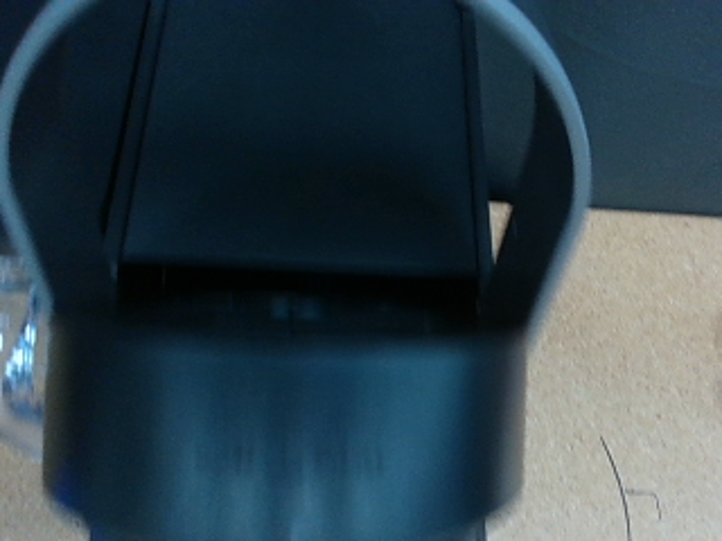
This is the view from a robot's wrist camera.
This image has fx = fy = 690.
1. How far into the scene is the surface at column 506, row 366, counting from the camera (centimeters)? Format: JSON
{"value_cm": 13.2}
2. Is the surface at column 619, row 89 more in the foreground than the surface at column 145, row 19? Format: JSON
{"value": false}
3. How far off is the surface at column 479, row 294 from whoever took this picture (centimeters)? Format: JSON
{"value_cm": 21.5}
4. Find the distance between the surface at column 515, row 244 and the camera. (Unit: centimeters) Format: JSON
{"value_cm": 17.7}
